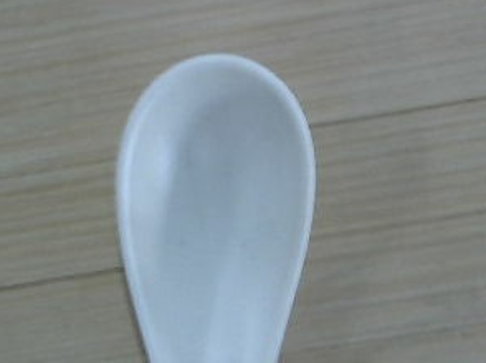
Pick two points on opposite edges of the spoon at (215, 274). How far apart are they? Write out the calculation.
True size: about 3.5 cm
Edge pixels: (126, 274), (298, 274)
Apparent size = 298 - 126 = 172 px
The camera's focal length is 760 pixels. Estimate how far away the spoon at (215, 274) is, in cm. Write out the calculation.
Depth = focal length * true size / apparent size = 760 * 3.5 / 172 = 15.5 cm
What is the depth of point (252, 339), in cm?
15.4
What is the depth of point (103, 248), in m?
0.156
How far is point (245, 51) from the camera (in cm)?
15.4
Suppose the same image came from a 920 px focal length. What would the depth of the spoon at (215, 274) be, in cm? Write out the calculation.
Depth = focal length * true size / apparent size = 920 * 3.5 / 172 = 18.7 cm
